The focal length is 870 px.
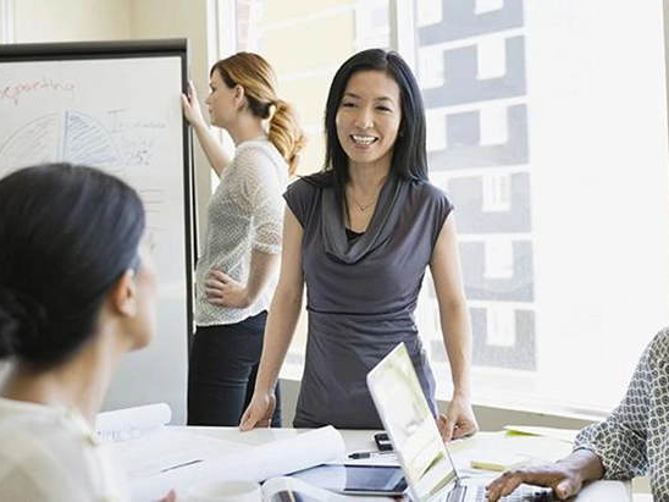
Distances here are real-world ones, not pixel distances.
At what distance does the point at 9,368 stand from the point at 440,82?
8.60ft

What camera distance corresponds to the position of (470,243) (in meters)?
3.14

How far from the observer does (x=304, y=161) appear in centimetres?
376

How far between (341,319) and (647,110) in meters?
1.34

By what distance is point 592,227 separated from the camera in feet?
9.15

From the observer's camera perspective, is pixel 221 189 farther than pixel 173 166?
No

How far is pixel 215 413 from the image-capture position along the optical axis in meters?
2.38

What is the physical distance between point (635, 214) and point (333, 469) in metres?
1.58

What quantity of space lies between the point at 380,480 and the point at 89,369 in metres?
0.69

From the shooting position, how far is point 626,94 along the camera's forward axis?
8.80ft

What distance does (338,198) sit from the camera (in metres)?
1.92

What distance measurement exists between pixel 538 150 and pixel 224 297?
46.9 inches

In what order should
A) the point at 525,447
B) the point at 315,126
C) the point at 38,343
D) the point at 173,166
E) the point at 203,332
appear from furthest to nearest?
the point at 315,126
the point at 173,166
the point at 203,332
the point at 525,447
the point at 38,343

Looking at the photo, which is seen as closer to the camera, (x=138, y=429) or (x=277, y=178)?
(x=138, y=429)

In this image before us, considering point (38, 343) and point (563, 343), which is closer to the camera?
point (38, 343)

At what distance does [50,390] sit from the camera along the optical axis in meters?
0.81

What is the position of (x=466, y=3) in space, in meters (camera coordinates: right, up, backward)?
(0.47, 0.88, -3.11)

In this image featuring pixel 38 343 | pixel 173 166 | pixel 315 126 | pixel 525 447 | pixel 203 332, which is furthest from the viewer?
pixel 315 126

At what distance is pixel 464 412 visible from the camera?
1727 millimetres

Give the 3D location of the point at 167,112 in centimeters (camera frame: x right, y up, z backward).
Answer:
(-57, 47, -296)

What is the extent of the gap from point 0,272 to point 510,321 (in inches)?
94.9

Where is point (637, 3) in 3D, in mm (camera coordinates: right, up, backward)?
(913, 746, -2644)

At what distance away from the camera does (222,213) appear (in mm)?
2482
